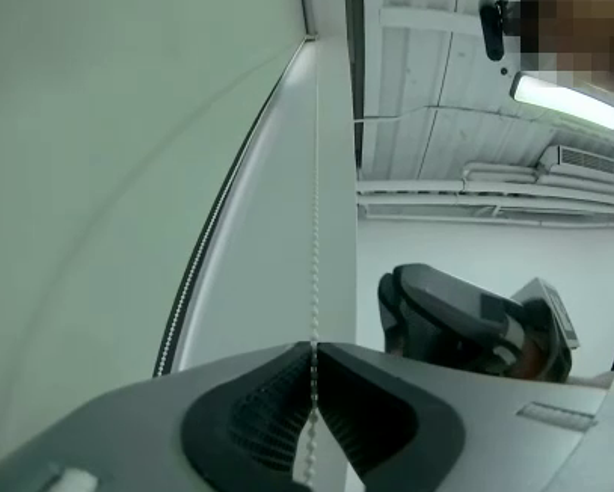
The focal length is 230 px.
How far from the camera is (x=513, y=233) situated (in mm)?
1783

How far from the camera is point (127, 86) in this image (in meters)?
0.16

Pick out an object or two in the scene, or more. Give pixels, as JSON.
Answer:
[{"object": "bead chain", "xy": [316, 230]}]

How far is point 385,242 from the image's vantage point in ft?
6.40

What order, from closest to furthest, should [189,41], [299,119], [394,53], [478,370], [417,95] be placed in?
[478,370], [189,41], [299,119], [394,53], [417,95]

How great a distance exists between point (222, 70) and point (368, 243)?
5.913ft

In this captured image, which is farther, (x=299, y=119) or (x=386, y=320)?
(x=299, y=119)

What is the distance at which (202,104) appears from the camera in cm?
28.9

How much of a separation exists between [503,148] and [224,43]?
85.92 inches

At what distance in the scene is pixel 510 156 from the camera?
4.933 ft

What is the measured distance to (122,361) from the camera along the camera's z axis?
18.9 cm

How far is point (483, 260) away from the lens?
1.74 m

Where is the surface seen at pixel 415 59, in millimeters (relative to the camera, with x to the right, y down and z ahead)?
(687, -1161, 1096)

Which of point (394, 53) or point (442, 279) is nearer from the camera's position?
point (442, 279)

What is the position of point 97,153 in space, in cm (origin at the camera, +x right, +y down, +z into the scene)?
(-18.7, -8.1, 15.0)

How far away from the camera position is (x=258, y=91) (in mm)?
469

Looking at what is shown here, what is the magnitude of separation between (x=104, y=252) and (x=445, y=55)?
1805mm

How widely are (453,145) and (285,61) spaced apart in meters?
1.59
